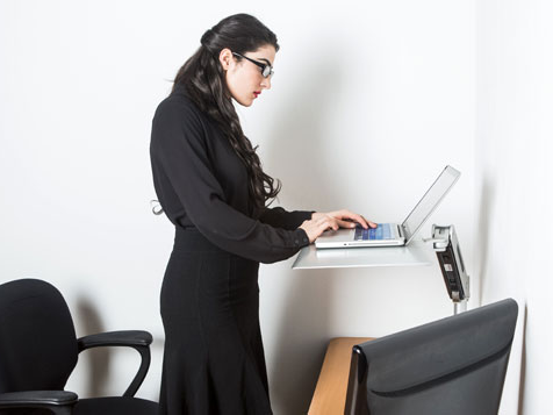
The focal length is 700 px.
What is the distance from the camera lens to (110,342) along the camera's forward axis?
2555mm

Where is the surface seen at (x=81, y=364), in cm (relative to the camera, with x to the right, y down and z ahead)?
(-82, 66, 300)

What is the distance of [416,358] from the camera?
104cm

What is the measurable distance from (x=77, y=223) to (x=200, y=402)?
4.06 ft

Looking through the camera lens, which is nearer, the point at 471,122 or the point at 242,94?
the point at 242,94

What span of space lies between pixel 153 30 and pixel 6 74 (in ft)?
2.06

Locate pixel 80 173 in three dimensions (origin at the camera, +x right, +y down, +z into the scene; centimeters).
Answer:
(-78, -13, 286)

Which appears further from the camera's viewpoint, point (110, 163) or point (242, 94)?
point (110, 163)

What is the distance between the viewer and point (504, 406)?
174 cm

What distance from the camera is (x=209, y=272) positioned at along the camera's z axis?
193 cm

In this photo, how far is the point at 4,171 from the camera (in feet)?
9.52

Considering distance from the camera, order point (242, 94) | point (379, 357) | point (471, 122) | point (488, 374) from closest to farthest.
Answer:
point (379, 357), point (488, 374), point (242, 94), point (471, 122)

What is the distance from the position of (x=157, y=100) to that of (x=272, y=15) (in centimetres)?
56

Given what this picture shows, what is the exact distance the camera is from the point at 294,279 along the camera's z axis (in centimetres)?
280

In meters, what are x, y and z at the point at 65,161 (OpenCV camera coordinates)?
(-0.84, -0.19, 2.86)

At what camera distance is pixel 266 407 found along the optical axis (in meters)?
2.01

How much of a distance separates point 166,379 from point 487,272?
988 millimetres

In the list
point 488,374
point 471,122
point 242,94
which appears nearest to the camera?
point 488,374

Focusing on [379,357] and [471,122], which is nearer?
[379,357]

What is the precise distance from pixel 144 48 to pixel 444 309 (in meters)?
1.53

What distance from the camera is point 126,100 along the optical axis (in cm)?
278

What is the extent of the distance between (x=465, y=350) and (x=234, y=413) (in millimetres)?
990

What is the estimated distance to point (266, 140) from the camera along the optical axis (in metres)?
2.73
